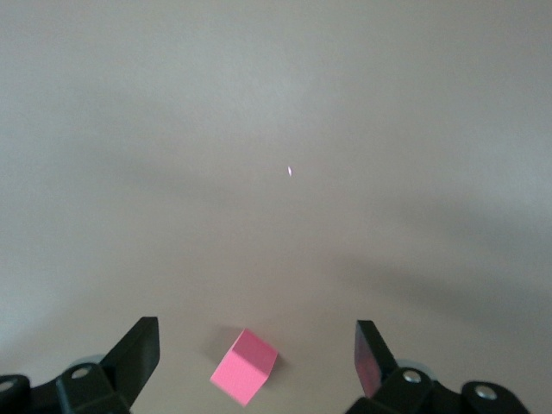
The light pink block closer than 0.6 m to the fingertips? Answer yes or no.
yes
